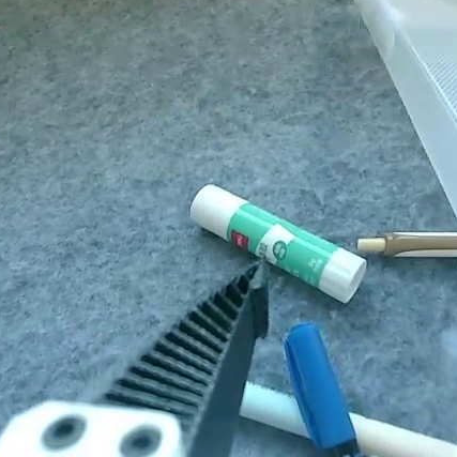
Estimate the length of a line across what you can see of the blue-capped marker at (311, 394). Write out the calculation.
Physical size ≈ 1.5 cm
Endpoints: (297, 400), (338, 385)
Apparent size = √((338 - 297)² + (400 - 385)²) = 44 px
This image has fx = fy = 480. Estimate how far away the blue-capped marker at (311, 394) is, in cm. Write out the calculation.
Distance = focal length · physical size / apparent size = 480 · 1.5 / 44 = 16.4 cm
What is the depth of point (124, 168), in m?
0.26
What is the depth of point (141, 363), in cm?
8.7
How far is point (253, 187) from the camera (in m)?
0.25
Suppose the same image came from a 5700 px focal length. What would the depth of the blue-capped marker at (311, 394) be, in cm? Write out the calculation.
Distance = focal length · physical size / apparent size = 5700 · 1.5 / 44 = 194.3 cm
